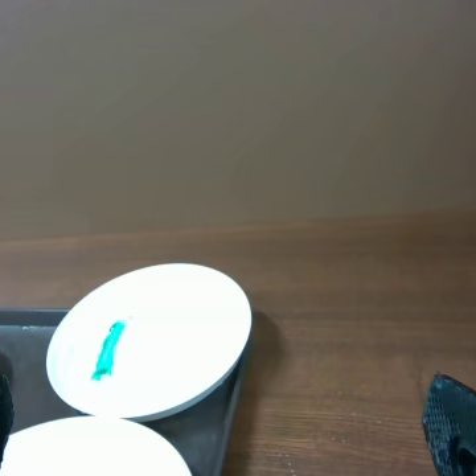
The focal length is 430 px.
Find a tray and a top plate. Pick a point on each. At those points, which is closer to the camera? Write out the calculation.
Tray: pixel (17, 328), depth ≈ 46.9 cm
Top plate: pixel (147, 344), depth ≈ 39.7 cm
Comparison: 39.7 < 46.9
Answer: top plate
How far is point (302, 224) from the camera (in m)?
0.608
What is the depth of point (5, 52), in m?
0.577
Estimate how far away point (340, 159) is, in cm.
57.0
